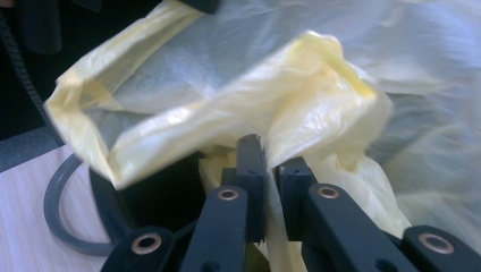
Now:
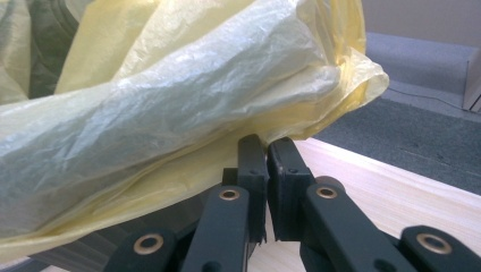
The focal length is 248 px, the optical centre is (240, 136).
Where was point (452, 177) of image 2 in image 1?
out of view
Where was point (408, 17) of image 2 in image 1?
out of view
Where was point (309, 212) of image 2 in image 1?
on the gripper
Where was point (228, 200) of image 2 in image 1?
on the gripper
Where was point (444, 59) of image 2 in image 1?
out of view
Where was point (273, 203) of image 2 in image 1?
on the gripper
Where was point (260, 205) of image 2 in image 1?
on the gripper
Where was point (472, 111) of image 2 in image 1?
out of view
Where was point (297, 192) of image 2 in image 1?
on the gripper
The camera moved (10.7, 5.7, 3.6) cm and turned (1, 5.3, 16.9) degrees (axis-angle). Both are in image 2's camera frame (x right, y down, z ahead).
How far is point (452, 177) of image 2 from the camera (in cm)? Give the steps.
Match in image 1: out of view, so can't triangulate
Depth ≈ 102.3 cm
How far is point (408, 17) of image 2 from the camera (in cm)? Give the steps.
Match in image 1: out of view, so can't triangulate
Depth ≈ 116.9 cm
